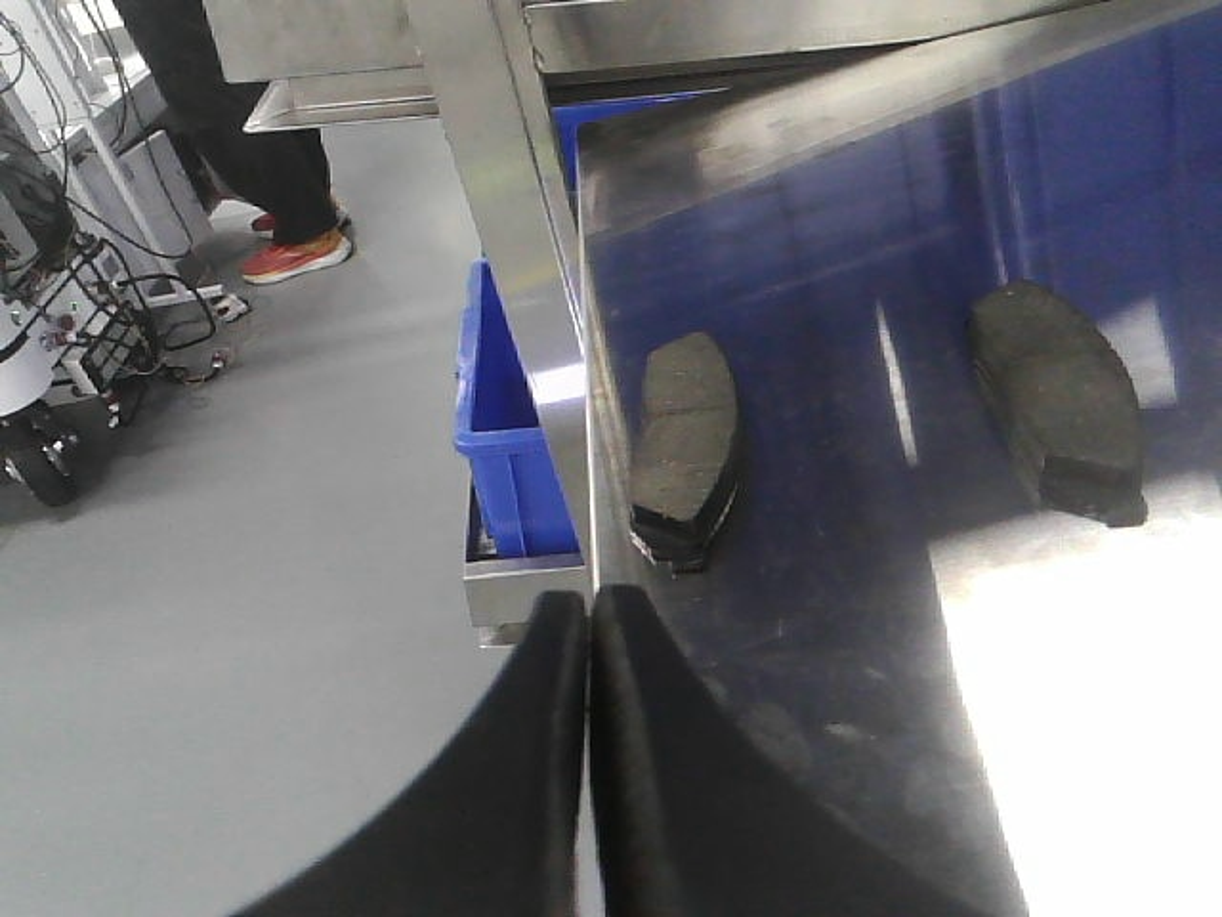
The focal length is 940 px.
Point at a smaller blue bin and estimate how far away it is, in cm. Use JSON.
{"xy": [499, 434], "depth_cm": 83.0}
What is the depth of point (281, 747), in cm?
124.6
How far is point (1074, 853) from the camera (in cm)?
20.4
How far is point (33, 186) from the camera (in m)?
1.818
